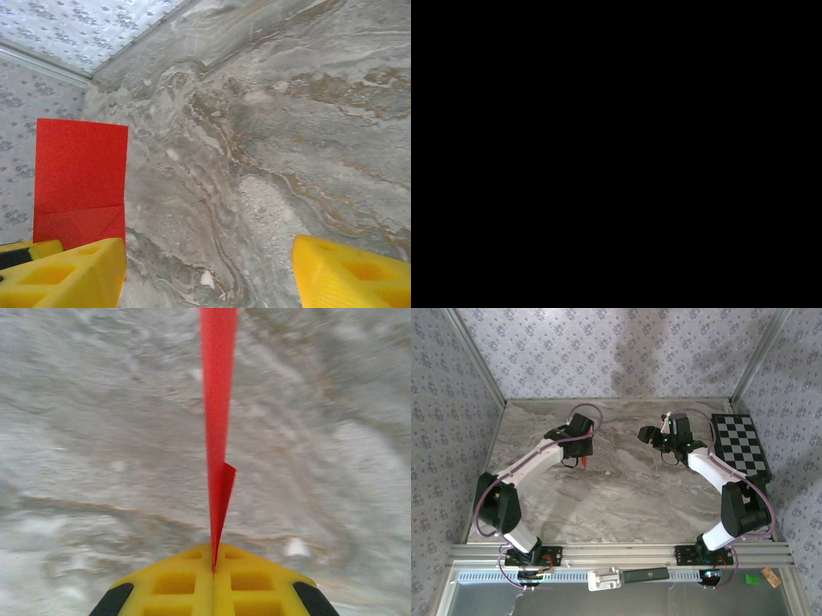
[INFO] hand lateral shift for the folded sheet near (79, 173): 0.124m to the left
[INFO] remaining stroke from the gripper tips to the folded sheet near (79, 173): 0.144m
